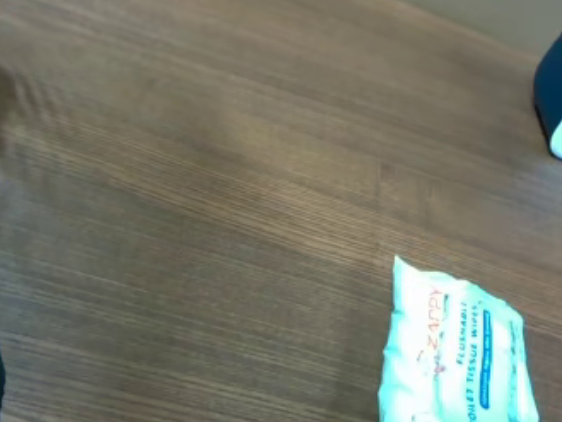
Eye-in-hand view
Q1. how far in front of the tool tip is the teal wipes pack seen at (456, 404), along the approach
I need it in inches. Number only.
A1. 4

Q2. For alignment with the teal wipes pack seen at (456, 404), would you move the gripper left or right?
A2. right

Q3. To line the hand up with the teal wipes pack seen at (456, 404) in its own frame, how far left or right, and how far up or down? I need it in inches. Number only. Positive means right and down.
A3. [3, 5]

